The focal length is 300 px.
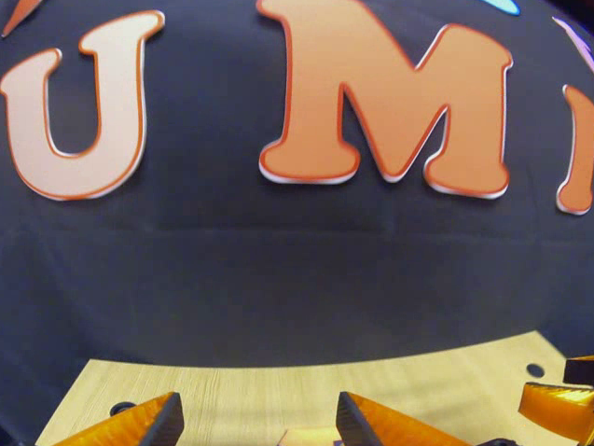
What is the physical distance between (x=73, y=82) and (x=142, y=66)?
0.114 m

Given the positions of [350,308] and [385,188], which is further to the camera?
[350,308]

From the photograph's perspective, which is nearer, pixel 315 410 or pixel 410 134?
pixel 410 134

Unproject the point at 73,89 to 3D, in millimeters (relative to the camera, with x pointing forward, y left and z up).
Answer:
(291, 292, 235)

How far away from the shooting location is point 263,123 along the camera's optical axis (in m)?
0.332

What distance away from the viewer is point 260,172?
357 millimetres

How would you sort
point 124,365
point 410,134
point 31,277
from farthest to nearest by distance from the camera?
point 124,365, point 31,277, point 410,134

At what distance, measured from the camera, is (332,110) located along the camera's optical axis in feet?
1.046

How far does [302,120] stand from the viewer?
32.6 cm

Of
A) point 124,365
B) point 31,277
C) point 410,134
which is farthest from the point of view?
point 124,365

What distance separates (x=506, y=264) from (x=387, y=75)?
343 millimetres

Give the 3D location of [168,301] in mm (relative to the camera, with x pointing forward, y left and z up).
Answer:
(431, 206, -140)

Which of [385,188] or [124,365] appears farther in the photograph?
[124,365]

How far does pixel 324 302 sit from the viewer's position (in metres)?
0.444

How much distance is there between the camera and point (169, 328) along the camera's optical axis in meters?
0.451

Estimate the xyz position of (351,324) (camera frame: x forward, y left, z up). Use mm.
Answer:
(458, -93, -184)

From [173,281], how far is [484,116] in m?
0.503

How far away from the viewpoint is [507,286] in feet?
1.297

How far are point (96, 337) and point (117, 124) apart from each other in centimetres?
44.8

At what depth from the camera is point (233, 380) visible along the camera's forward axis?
1.517 ft

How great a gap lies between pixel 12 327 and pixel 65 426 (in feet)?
0.846

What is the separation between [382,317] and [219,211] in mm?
310

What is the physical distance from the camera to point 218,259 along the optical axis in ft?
1.334
